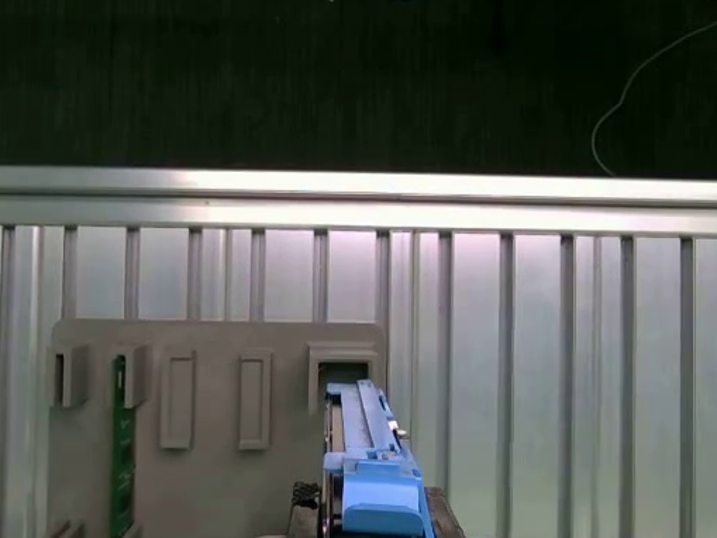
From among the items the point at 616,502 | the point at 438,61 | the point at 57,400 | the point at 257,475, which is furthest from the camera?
the point at 438,61

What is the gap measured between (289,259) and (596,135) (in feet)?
3.552

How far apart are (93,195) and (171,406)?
0.140m

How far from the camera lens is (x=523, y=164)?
1.221m

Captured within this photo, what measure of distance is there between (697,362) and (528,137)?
934 mm

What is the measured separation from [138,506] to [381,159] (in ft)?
3.177

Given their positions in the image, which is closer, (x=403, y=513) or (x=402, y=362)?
(x=403, y=513)

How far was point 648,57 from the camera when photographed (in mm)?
1241

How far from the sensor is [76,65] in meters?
1.172

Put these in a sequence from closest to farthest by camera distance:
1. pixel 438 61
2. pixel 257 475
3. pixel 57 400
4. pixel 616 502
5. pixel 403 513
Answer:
pixel 403 513 → pixel 57 400 → pixel 257 475 → pixel 616 502 → pixel 438 61

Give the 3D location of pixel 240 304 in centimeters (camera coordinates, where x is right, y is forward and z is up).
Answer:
(-7.4, 34.7, -2.2)

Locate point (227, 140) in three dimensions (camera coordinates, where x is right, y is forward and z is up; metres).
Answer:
(-0.283, 1.188, 0.278)

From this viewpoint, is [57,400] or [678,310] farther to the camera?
[678,310]

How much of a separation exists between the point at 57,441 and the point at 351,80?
1.025 metres

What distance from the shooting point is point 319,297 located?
0.352 meters

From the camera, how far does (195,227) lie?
34.6 centimetres

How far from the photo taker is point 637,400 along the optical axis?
0.364 m

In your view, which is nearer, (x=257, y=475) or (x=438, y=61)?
(x=257, y=475)

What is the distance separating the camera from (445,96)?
3.978 feet

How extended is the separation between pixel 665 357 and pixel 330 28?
41.33 inches

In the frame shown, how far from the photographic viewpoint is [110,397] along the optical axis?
0.309m

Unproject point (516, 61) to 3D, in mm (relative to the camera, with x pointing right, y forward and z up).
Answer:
(342, 1222, 452)

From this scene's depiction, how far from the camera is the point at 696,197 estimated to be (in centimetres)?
36.7
